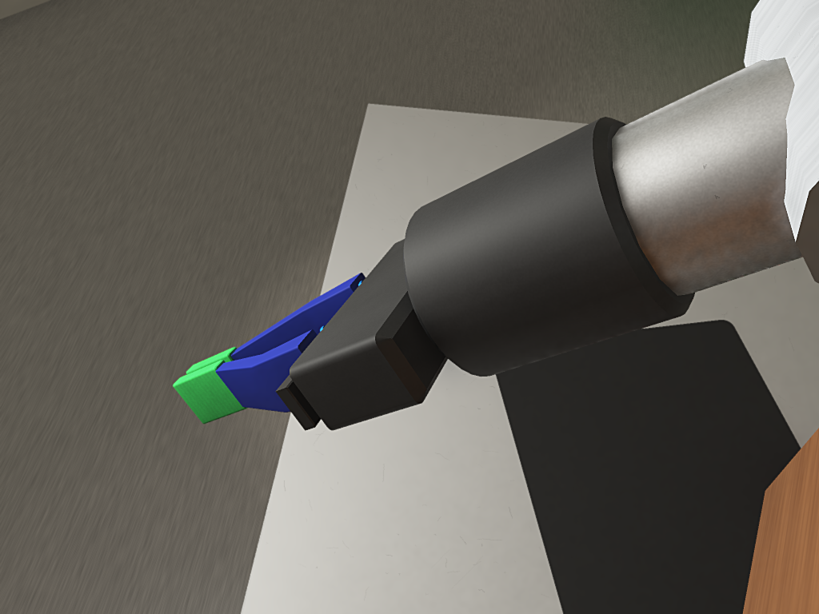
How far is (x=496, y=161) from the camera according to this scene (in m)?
0.90

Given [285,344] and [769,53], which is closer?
[769,53]

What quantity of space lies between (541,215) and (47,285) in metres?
1.82

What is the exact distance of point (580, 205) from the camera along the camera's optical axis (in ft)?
0.69

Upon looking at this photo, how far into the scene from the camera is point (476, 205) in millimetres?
235

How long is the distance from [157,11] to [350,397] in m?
2.70

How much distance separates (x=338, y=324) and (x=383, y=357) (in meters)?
0.04

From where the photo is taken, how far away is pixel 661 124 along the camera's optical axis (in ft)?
0.68

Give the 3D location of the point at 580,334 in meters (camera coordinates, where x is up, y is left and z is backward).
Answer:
(-0.008, -0.052, -0.231)

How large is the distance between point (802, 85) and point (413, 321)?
0.413ft

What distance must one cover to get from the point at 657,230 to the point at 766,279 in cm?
66.2

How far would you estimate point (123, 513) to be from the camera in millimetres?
1450

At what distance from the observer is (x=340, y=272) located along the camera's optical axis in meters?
0.78

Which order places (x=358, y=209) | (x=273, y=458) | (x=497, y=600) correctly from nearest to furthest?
(x=497, y=600), (x=358, y=209), (x=273, y=458)

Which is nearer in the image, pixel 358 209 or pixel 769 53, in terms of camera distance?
pixel 769 53

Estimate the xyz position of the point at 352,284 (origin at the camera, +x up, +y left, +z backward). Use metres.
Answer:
(0.009, 0.023, -0.312)

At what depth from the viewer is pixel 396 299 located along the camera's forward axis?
25.4cm

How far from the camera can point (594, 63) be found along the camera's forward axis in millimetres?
2469

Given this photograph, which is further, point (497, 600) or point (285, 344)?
point (497, 600)

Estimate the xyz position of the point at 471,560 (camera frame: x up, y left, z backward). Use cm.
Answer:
(-19.7, -4.8, -59.4)

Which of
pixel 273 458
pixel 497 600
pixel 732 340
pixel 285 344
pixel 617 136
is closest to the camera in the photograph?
pixel 617 136

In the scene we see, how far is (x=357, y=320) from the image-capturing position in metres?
0.26

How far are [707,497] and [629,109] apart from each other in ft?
6.21
